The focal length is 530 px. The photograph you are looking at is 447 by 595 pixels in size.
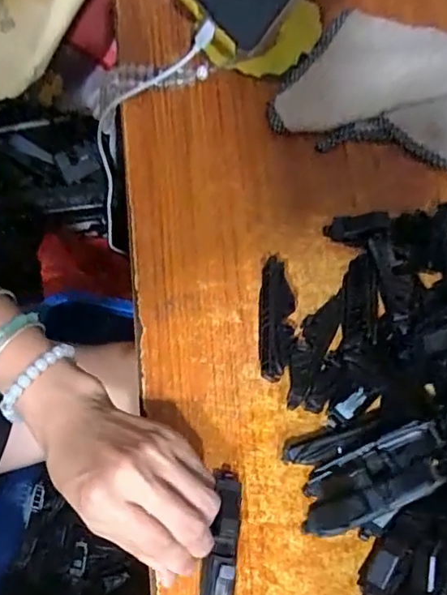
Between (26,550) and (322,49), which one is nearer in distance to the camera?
(322,49)

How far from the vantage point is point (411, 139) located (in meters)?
0.432

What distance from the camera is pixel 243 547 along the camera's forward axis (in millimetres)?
299

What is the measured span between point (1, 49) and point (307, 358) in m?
0.605

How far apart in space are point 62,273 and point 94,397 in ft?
1.579

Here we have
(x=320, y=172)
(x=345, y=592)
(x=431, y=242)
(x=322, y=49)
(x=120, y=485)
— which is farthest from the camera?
(x=322, y=49)

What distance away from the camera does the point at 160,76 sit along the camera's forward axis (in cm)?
42.1

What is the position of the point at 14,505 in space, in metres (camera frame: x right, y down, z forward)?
(-0.297, 0.297, 0.688)

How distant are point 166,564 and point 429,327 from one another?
0.654 feet

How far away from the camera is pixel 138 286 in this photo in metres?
0.361

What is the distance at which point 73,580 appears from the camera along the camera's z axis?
666 mm

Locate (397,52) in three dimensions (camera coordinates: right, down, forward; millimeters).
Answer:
(115, -164, 440)

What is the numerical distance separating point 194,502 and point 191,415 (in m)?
0.075

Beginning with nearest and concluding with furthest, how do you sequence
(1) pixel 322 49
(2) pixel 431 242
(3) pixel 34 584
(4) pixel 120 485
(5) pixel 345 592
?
(4) pixel 120 485, (5) pixel 345 592, (2) pixel 431 242, (1) pixel 322 49, (3) pixel 34 584

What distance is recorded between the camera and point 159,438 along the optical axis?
274 mm

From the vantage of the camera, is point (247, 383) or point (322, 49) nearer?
point (247, 383)

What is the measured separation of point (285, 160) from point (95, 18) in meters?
0.515

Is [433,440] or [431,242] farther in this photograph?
[431,242]

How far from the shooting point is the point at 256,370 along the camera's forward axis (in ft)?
1.137

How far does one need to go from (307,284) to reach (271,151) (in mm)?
103

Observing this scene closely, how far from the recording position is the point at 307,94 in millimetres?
433

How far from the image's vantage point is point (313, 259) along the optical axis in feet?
1.264

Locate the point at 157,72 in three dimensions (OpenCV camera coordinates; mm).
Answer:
(-52, -157, 421)
